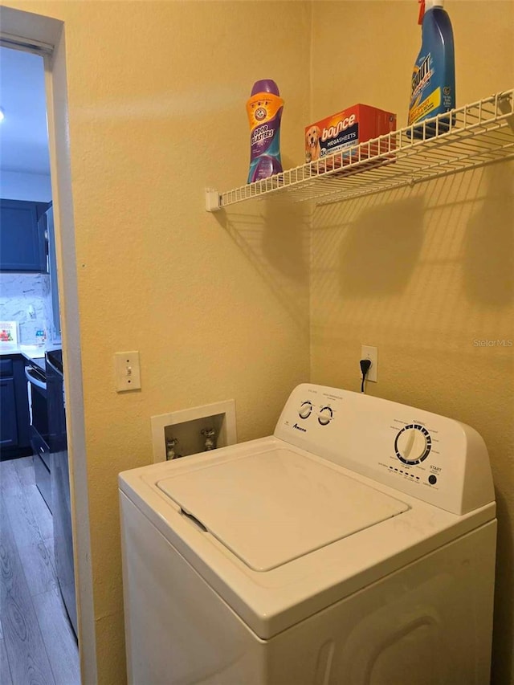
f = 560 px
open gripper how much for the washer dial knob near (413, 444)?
The width across the washer dial knob near (413, 444) works out to 0.3 ft.

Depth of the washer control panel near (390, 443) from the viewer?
The depth of the washer control panel near (390, 443) is 4.2 ft.

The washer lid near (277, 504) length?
The true length of the washer lid near (277, 504), not its pixel size, is 1.7 ft.

